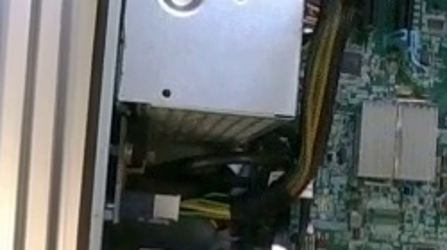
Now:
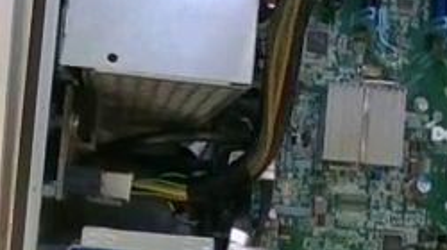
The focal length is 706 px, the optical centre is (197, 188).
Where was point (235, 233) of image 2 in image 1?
[275, 249]
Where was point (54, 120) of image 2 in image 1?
[111, 150]
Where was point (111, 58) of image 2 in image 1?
[165, 93]
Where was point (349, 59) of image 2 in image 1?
[382, 79]
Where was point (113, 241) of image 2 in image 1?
out of view
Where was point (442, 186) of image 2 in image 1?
out of view
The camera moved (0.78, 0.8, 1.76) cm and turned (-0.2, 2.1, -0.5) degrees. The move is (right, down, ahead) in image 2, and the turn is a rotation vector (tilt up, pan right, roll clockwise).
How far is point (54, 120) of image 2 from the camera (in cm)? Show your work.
Match in image 1: (111, 150)
Lens distortion: small
Corrected for the turn = (111, 150) rotated by (0.2, -2.1, 0.5) degrees = (85, 146)
Shift in x = 85 - 54 = 31 px
Pixels from centre = 85 - 197 = -112 px
Depth = (focal length * move right - pixels from centre * move ahead) / shift = (706 * 0.78 - (-112) * 1.76) / 31 = (550.68 - (-197.12)) / 31 = 747.8 / 31 = 24.1 cm
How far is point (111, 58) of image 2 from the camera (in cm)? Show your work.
Match in image 1: (165, 93)
Lens distortion: small
Corrected for the turn = (165, 93) rotated by (0.2, -2.1, 0.5) degrees = (140, 90)
Shift in y = 90 - 58 = 32 px
Pixels from centre = 90 - 188 = -98 px
Depth = (focal length * move down - pixels from centre * move ahead) / shift = (706 * 0.8 - (-98) * 1.76) / 32 = (564.8 - (-172.48)) / 32 = 737.28 / 32 = 23.0 cm
